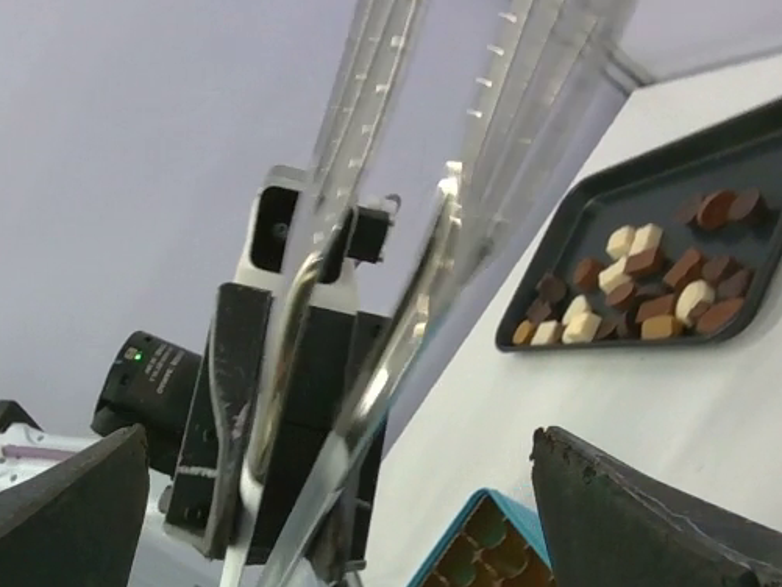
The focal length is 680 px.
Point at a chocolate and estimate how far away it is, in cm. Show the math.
Location: (721, 314)
Endpoints: (700, 331), (739, 298)
Size in pixels = √((739 − 700)² + (331 − 298)²) = 51 px
True size ≈ 3.6 cm
Distance = focal length × true size ÷ size in pixels = 680 × 3.6 ÷ 51 = 48.0 cm
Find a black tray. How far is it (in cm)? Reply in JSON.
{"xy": [759, 152], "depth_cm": 59.2}
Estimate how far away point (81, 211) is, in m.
0.836
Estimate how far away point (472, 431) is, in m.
0.766
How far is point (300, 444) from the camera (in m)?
0.269
